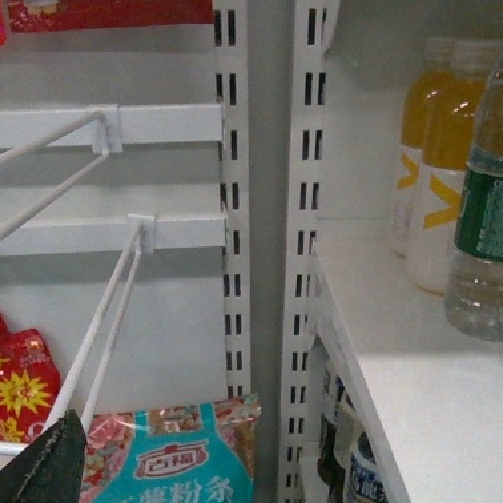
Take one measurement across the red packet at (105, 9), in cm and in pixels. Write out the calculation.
Real size ~ 14.8 cm
Edges: (8, 9), (212, 9)
Apparent size = 212 - 8 = 204 px
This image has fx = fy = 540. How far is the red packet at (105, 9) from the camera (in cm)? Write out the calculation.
Distance = focal length * real size / apparent size = 540 * 14.8 / 204 = 39.2 cm
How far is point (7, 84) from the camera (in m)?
0.431
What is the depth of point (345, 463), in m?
0.513
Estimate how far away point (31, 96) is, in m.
0.437
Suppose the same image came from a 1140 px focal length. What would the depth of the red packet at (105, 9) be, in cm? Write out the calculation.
Distance = focal length * real size / apparent size = 1140 * 14.8 / 204 = 82.7 cm
